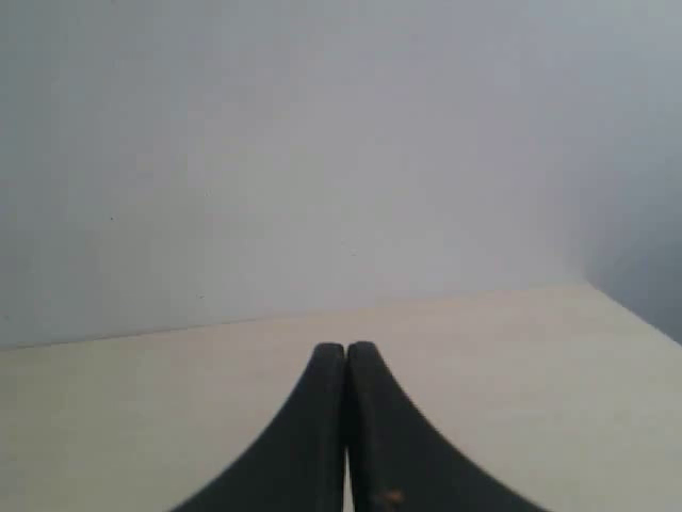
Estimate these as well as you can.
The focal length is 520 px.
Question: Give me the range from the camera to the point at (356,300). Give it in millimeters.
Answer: Around 749 mm.

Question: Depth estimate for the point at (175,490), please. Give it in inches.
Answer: It's about 17.6 in away.

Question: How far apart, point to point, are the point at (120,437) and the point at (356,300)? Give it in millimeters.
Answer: Best guess: 348 mm.

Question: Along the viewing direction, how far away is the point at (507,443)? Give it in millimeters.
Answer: Around 472 mm.

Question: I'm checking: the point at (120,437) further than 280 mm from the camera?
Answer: yes

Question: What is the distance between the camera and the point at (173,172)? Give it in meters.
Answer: About 0.665 m from the camera.

